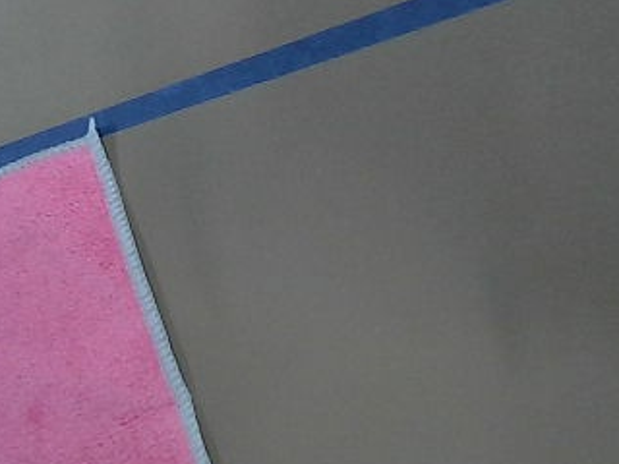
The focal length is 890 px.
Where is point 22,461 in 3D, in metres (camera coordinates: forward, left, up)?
(0.360, 0.117, -0.093)

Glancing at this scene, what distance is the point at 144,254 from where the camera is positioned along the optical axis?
1.097 feet

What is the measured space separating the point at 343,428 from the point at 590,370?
3.28 inches

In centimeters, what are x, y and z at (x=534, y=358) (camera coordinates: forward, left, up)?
(27.7, -6.9, -3.9)

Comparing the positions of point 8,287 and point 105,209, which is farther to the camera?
point 8,287

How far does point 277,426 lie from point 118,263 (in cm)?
8.5

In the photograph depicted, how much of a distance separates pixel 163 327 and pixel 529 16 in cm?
16.8

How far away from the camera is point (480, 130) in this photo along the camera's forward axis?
0.280m

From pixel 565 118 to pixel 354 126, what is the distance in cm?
6.7

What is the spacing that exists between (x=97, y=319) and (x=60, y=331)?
0.063ft

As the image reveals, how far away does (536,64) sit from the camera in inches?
10.73

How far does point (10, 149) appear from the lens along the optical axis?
357mm

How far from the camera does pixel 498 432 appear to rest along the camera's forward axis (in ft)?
0.927

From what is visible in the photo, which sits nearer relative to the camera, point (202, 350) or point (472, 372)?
point (472, 372)

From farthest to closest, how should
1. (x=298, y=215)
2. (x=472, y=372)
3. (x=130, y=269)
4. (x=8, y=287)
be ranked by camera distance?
(x=8, y=287) → (x=130, y=269) → (x=298, y=215) → (x=472, y=372)

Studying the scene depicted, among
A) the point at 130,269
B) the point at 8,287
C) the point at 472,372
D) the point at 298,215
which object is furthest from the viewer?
the point at 8,287

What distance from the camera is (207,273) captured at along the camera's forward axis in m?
0.323

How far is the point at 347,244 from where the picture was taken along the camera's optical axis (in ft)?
0.984

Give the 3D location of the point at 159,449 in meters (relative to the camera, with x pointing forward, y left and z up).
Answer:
(0.332, 0.056, -0.081)

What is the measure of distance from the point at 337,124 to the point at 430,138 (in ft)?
0.106

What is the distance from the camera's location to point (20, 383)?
35.8cm

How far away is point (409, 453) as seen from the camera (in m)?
0.295

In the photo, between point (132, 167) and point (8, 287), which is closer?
point (132, 167)
